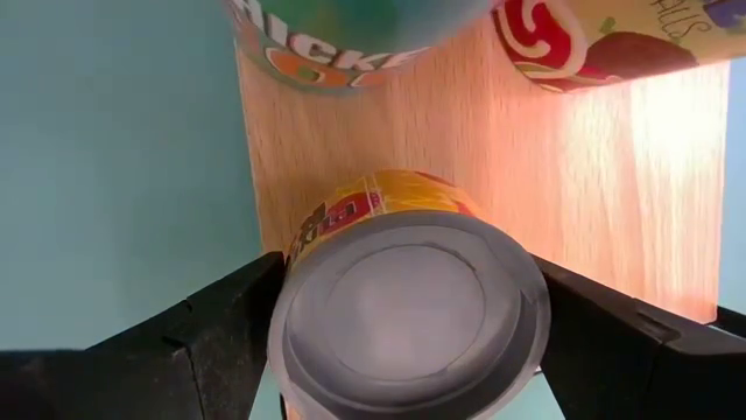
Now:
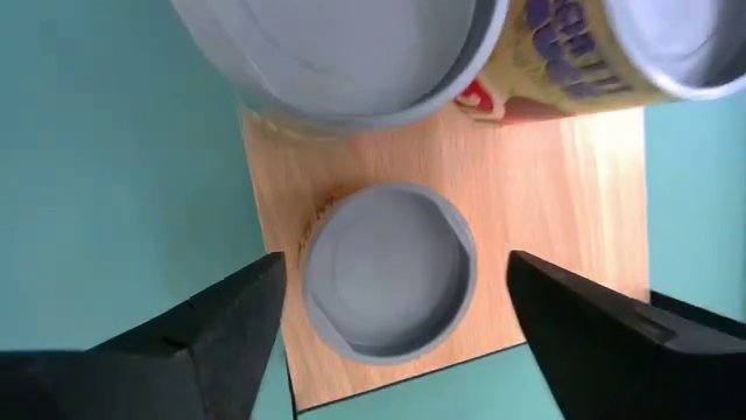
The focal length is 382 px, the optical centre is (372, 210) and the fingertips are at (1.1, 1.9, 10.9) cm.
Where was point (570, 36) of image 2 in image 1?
out of view
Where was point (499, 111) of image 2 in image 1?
[577, 61]
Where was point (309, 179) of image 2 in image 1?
[324, 146]
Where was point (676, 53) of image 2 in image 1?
out of view
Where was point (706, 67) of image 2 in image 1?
out of view
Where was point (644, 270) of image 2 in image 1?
[713, 276]
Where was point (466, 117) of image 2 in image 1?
[521, 74]
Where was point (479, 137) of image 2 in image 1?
[535, 106]
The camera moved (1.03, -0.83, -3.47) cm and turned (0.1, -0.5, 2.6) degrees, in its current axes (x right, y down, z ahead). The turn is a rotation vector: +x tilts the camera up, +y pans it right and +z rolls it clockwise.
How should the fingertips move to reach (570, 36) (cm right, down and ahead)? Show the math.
Same point in image 1: out of view, so can't triangulate
Depth by eye ≈ 9.5 cm
Right of the camera = (x - centre x) * depth / focal length = (570 - 372) * 9.5 / 382 = 4.9 cm
Down from the camera = (y - centre y) * depth / focal length = (36 - 210) * 9.5 / 382 = -4.3 cm
Offset = (right, down, depth) - fingertips = (4.9, -4.3, 9.5) - (1.1, 1.9, 10.9) = (3.8, -6.2, -1.4) cm
Would the fingertips close on that exact spot? no
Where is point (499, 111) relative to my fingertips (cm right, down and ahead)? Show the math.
Same point in image 1: (577, 61)
Lens distortion: small
With the camera's turn undone = (577, 61) rotated by (-0.1, 0.5, -2.6) degrees = (574, 52)
Disparity in x = 574 - 499 = 75 px
Pixels from centre = 574 - 372 = 202 px
Depth = (focal length * move right - pixels from centre * move ahead) / disparity = (382 * 1.03 - 202 * (-3.47)) / 75 = (393.46 - (-700.94)) / 75 = 1094.4 / 75 = 14.6 cm
Right of the camera = (x - centre x) * depth / focal length = (499 - 372) * 14.6 / 382 = 4.9 cm
Down from the camera = (y - centre y) * depth / focal length = (111 - 210) * 14.6 / 382 = -3.8 cm
Offset = (right, down, depth) - fingertips = (4.9, -3.8, 14.6) - (1.1, 1.9, 10.9) = (3.8, -5.7, 3.7) cm
Would the fingertips close on that exact spot? no
